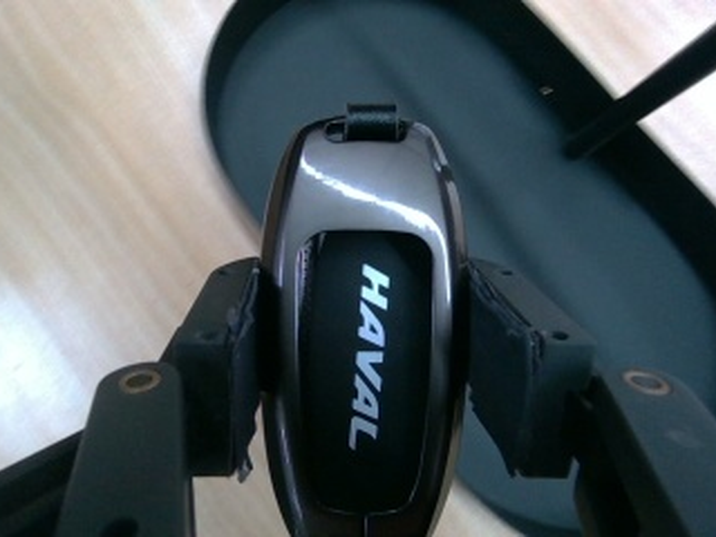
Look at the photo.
foreground pick, point 421,455 vs point 540,157 - Point 421,455.
real distance point 79,278 to point 421,455 - 20.0 centimeters.
camera-to-point 70,77 distance - 23.3 centimeters.
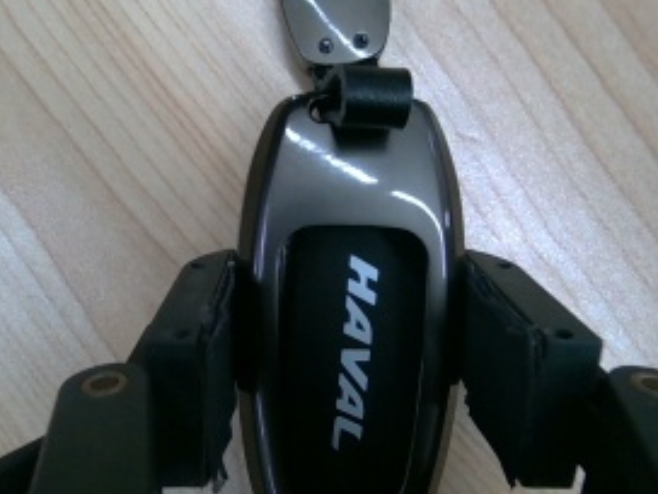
foreground pick, point 192,461 vs point 581,131 - Point 192,461.
real distance point 349,364 to point 192,461 - 2.9 centimeters.
camera-to-point 349,364 distance - 8.5 centimeters.
